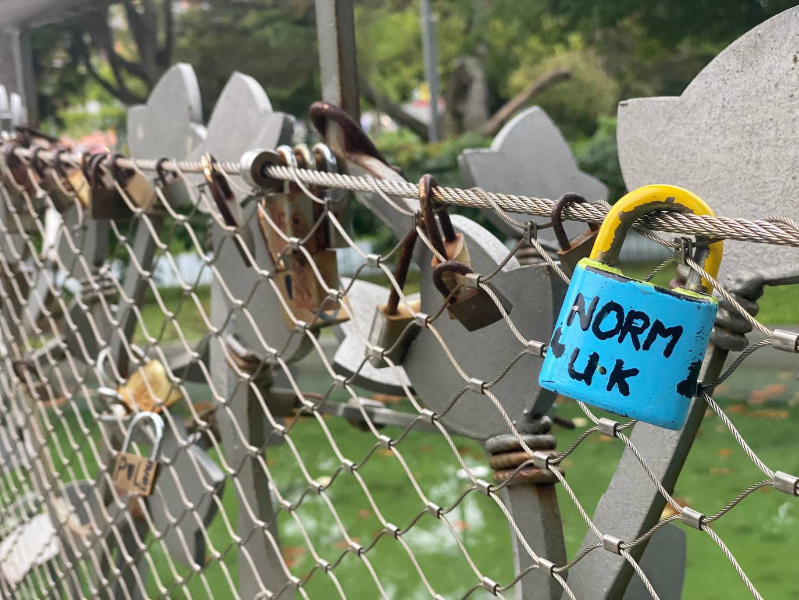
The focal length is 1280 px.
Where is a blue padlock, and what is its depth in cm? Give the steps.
Position in the image: (634, 324)
Endpoints: (615, 413), (660, 187)
Size in pixels = sqrt((660 - 615)^2 + (413 - 187)^2) = 230 px
Actual size: about 7.4 cm
Depth = focal length * actual size / size in pixels = 1280 * 7.4 / 230 = 41.2 cm
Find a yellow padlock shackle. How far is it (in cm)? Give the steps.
Position in the image: (646, 206)
Endpoints: (602, 224), (715, 215)
Size in pixels = sqrt((715 - 602)^2 + (224 - 215)^2) = 113 px
Actual size: about 3.8 cm
Depth = focal length * actual size / size in pixels = 1280 * 3.8 / 113 = 43.0 cm
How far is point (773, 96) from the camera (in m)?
0.484
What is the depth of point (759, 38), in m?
0.485
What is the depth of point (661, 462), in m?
0.500
